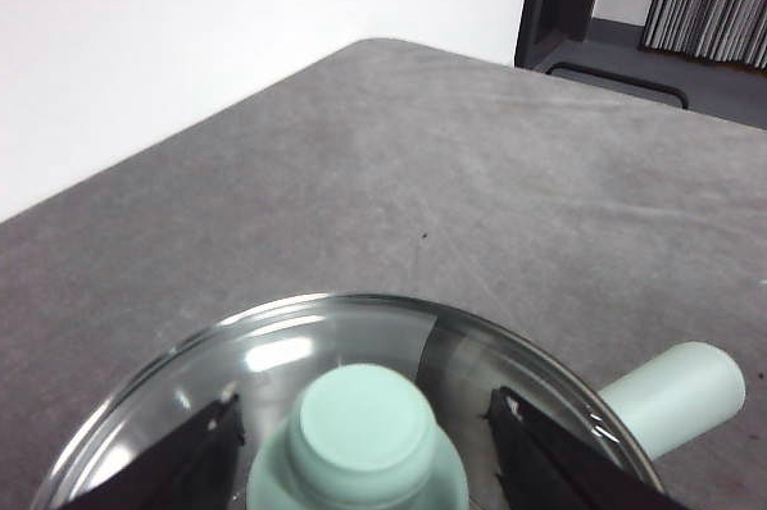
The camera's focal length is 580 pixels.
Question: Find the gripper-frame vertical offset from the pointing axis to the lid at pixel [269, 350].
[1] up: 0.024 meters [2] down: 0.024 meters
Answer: [2]

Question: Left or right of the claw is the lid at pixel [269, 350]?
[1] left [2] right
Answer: [1]

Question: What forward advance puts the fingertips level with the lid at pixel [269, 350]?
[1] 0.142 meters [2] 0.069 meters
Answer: [2]

